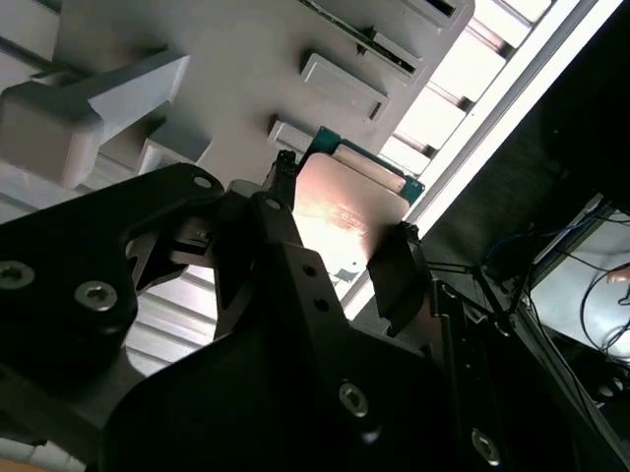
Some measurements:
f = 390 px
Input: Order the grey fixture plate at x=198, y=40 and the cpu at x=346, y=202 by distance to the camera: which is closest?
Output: The cpu sits closer.
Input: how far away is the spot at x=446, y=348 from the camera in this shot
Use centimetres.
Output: It's roughly 8.8 centimetres from the lens.
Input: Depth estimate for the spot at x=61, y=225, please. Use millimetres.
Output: The camera is 73 millimetres from the spot at x=61, y=225.
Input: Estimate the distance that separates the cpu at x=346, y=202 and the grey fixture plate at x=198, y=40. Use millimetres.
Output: Straight line: 171 millimetres.
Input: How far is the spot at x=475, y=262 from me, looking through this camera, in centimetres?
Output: The camera is 137.4 centimetres from the spot at x=475, y=262.
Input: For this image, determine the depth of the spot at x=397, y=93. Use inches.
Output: About 10.1 inches.
